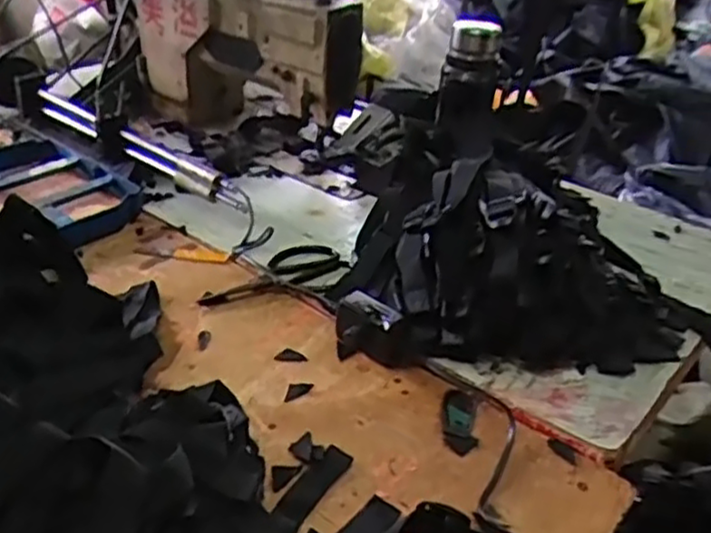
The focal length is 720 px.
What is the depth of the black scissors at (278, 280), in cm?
81.4
